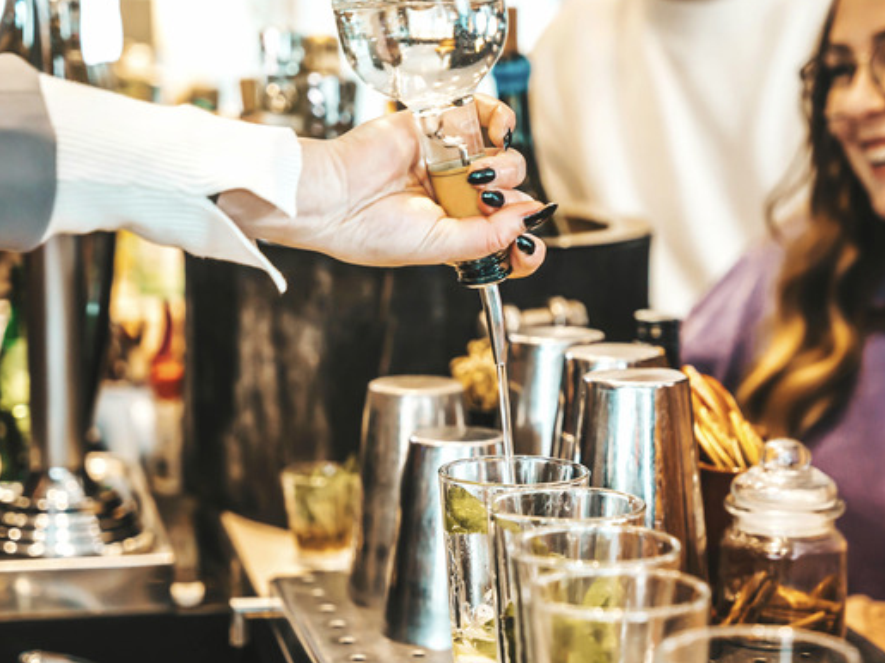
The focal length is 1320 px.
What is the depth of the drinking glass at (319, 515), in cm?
176.8
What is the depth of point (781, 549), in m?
1.104
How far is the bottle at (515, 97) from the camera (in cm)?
224.4
